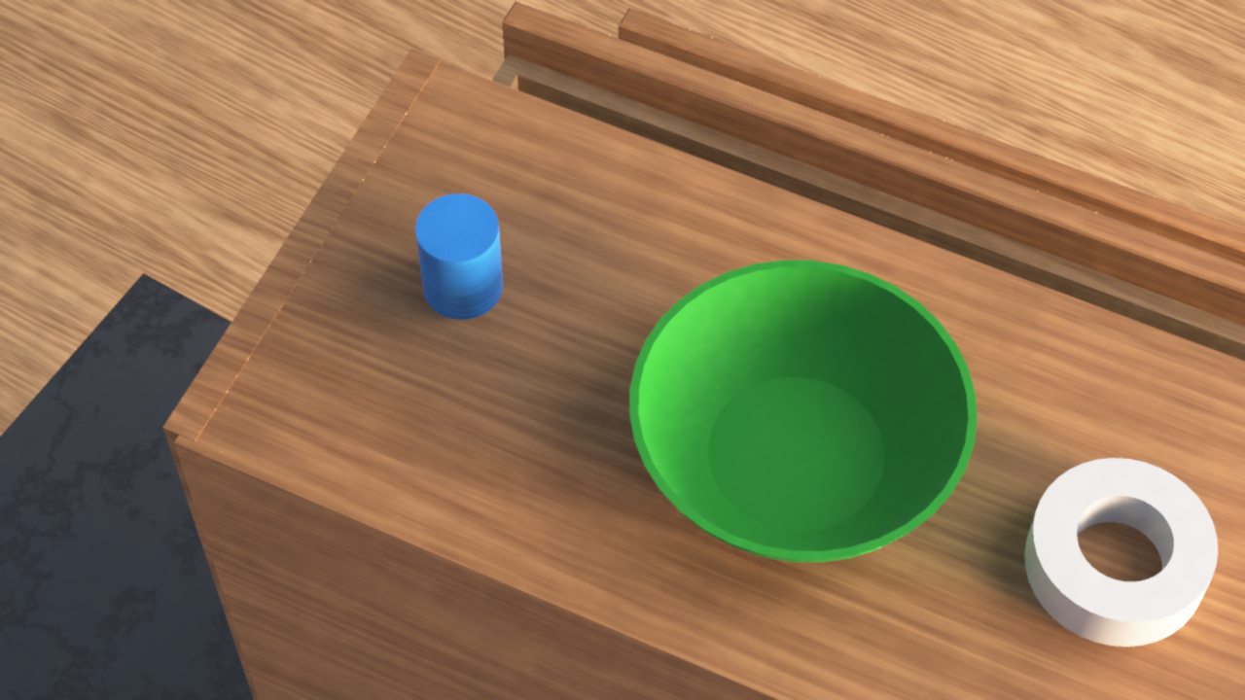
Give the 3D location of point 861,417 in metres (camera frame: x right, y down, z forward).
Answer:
(0.083, 0.024, 0.805)

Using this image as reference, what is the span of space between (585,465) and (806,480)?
3.01 inches

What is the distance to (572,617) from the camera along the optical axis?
0.774m

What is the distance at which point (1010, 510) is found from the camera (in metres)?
0.791

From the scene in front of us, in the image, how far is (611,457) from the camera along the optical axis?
0.801 m

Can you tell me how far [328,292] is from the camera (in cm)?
83.7

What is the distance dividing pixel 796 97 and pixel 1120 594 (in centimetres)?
37.8

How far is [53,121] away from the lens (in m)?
2.670

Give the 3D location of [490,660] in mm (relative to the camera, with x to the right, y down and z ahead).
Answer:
(-48, 113, 838)

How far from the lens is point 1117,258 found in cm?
87.3

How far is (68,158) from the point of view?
2642 mm

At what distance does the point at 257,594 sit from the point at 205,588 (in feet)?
1.946

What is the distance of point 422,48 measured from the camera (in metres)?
2.728

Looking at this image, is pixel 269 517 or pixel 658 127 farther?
pixel 658 127

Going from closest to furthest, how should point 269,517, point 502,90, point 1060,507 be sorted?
1. point 1060,507
2. point 269,517
3. point 502,90

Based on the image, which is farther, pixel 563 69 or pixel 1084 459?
pixel 563 69

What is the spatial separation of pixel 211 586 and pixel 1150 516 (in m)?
0.824
